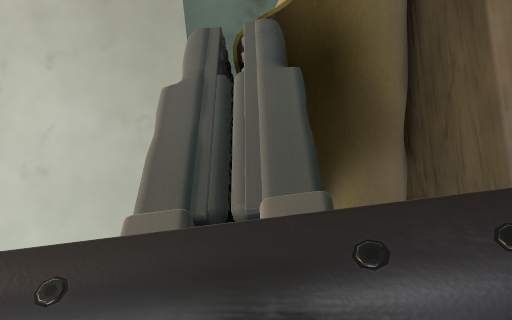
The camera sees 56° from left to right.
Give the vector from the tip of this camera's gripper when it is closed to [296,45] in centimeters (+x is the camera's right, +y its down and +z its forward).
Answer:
(1.9, -1.2, 2.4)

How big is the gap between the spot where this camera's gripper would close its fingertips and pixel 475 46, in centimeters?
8.3

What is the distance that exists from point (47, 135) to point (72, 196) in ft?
0.367

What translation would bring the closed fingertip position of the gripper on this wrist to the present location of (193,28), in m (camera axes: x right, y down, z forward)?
(-0.099, -0.188, 0.650)

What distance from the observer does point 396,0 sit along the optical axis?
21.2cm

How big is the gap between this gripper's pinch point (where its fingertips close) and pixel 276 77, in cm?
3.9

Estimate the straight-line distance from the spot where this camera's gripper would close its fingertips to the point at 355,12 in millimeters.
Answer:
65

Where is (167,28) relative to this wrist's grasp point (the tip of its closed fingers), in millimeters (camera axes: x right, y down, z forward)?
(-142, -189, 654)

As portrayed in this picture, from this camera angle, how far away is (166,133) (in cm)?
10.5

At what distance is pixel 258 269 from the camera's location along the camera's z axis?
0.207ft

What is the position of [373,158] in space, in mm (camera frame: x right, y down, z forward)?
(51, -1, 210)

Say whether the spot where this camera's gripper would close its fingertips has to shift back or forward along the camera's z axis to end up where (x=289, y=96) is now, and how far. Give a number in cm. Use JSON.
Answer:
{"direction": "back", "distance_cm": 4.3}

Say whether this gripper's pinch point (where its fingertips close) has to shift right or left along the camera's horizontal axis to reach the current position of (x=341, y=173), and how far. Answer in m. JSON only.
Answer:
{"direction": "right", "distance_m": 0.038}

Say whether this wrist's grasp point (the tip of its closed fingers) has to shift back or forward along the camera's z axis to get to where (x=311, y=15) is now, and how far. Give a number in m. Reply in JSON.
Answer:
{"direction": "forward", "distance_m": 0.025}

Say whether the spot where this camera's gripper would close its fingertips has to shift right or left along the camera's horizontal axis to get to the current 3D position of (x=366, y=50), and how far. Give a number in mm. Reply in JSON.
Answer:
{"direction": "right", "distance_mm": 51}

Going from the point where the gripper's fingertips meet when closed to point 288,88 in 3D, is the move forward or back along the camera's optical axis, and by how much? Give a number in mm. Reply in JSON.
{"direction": "back", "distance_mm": 40}

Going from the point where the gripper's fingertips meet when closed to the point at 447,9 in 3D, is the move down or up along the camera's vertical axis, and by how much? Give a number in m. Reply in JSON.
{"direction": "up", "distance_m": 0.030}

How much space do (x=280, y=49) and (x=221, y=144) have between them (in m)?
0.039

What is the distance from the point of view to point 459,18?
0.588 feet
